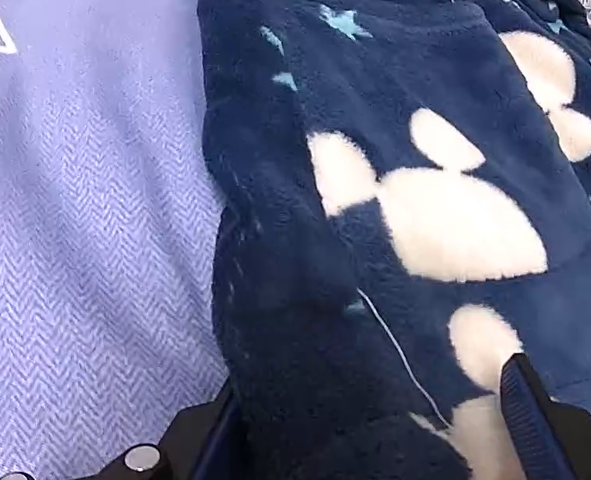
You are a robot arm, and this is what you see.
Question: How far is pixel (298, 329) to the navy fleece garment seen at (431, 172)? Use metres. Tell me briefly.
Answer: Going straight from pixel (298, 329) to the navy fleece garment seen at (431, 172) covers 0.076 metres.

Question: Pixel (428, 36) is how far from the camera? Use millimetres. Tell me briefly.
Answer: Pixel (428, 36) appears at a camera distance of 197 millimetres.

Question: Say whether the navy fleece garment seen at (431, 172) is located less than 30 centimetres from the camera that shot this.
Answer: Yes.

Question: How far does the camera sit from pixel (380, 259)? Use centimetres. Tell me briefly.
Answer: The distance from the camera to pixel (380, 259) is 12.6 centimetres.

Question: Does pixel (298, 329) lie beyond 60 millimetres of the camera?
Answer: Yes.

